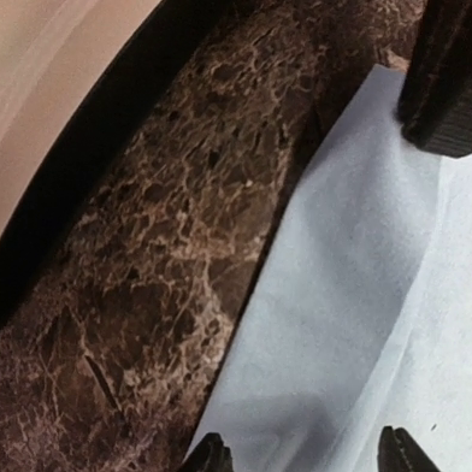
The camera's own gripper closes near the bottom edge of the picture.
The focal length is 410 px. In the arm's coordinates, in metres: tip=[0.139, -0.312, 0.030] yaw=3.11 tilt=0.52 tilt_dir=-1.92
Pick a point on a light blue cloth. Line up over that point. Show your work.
Light blue cloth: pixel (394, 312)
Spot straight below the gripper: (294, 421)
Gap right in the picture ≈ 0.029 m
Gap up in the picture ≈ 0.032 m
Picture right, in the arm's axes = (cos(yaw), sin(yaw)) = (cos(3.11), sin(3.11)) = (-1.000, 0.032)
Picture up, in the arm's axes = (-sin(yaw), cos(yaw)) = (-0.032, -1.000)
Move = gap right × picture right + gap up × picture up = 0.029 × (-1.000, 0.032) + 0.032 × (-0.032, -1.000) = (-0.030, -0.031) m
New position = tip + move = (0.139, -0.312) + (-0.030, -0.031) = (0.109, -0.343) m
Distance to move = √((-0.030)² + (-0.031)²) = 0.043 m
Lined up before the move (within 0.02 m)? 0.043 ≥ 0.02, so no
